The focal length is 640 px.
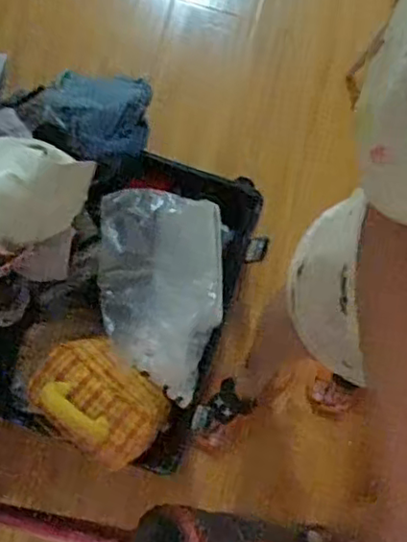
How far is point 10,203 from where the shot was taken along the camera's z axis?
0.937 meters

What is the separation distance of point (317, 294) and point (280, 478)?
729 mm

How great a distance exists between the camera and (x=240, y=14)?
140.5 centimetres

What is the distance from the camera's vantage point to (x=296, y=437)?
1.276 m

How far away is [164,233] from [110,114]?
0.827ft

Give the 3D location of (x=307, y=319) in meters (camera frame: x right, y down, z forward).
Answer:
(0.113, 0.053, 0.700)

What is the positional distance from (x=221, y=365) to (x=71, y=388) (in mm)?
321

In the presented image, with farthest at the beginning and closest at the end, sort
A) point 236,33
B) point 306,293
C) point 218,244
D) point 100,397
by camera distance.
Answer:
1. point 236,33
2. point 218,244
3. point 100,397
4. point 306,293

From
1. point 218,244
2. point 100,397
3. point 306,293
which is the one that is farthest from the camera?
point 218,244

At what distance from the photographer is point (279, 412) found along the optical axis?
1271 mm

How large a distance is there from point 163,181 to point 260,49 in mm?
519

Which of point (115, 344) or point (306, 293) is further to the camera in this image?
point (115, 344)

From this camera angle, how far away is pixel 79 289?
1.117 metres

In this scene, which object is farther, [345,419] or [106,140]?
[345,419]

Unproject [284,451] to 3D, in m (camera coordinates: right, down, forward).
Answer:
(0.161, 0.359, 1.274)

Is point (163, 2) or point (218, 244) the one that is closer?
point (218, 244)

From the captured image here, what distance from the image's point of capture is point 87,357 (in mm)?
1067

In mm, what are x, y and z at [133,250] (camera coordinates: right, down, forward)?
(-120, -34, 1095)

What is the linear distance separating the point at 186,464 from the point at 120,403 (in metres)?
0.262

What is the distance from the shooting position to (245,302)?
1228 mm

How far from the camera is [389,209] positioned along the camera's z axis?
1.091 feet

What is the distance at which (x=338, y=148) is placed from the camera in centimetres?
151.4

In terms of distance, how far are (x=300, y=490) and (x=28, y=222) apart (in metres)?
0.753
